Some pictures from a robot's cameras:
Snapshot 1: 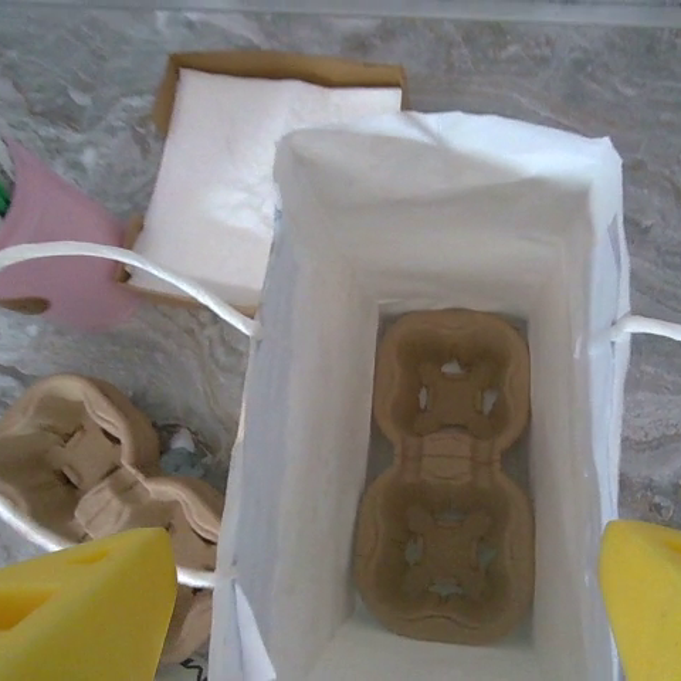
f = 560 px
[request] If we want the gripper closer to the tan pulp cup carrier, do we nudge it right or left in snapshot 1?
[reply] Right
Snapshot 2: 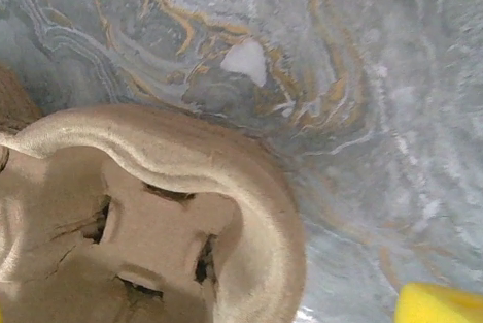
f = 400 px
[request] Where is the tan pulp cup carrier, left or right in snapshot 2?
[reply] Left
